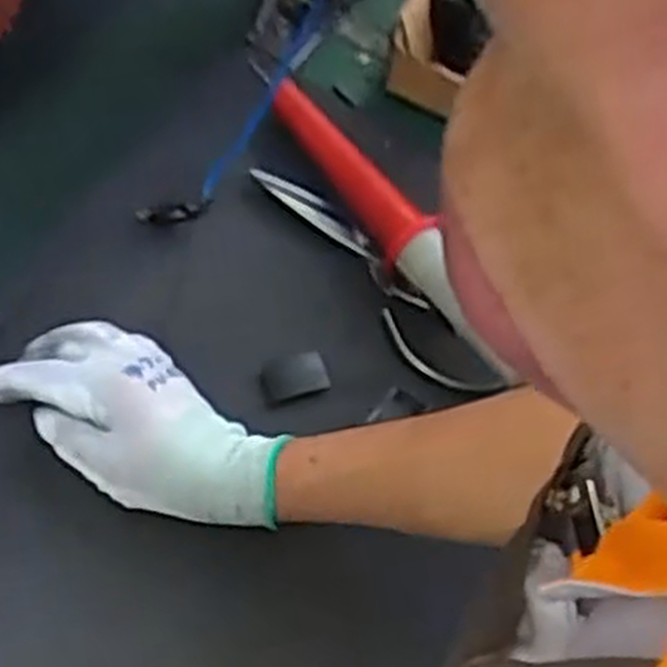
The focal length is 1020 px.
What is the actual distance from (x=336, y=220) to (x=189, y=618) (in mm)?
267

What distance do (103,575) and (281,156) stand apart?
0.291 m

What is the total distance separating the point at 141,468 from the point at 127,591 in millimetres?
84

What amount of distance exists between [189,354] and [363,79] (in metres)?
0.243

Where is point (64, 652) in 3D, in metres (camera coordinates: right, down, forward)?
(-0.148, 0.175, 0.533)

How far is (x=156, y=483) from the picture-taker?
20.76 inches

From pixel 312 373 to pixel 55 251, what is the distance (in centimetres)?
17.9

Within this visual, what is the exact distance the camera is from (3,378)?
21.91 inches

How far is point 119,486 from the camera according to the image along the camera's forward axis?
0.528 meters

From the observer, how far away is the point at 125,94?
2.386 feet

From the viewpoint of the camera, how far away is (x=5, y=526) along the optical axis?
1.867 ft

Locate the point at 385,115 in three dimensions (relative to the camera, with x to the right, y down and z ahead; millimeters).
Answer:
(31, -140, 715)

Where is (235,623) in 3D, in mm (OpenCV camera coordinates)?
(-56, 163, 558)

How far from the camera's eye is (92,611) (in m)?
0.551

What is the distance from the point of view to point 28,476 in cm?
58.8

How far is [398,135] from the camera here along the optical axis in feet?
2.325

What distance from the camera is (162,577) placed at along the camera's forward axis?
570 millimetres
